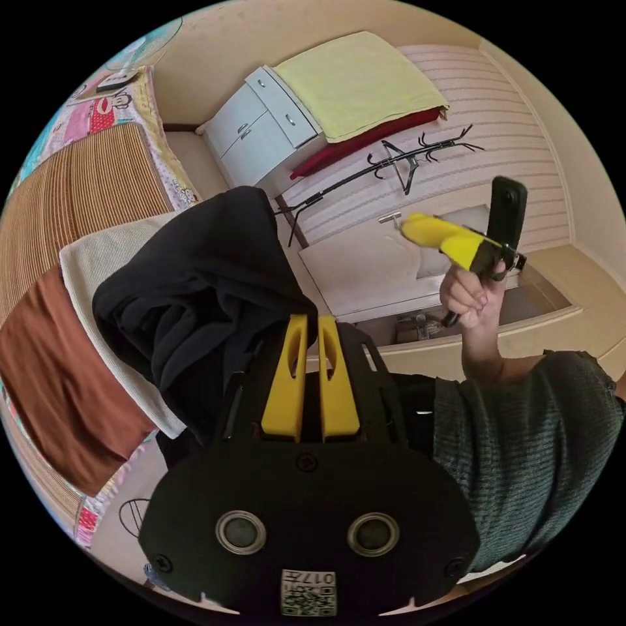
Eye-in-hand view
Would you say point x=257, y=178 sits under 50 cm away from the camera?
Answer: no
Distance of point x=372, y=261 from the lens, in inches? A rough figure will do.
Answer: ~64 in
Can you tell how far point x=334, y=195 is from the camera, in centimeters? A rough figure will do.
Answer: ~142 cm
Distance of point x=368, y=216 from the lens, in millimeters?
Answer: ~1412 mm
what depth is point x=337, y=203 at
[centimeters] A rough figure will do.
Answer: ~145 cm
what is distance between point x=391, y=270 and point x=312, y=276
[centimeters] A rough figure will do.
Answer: ~84 cm
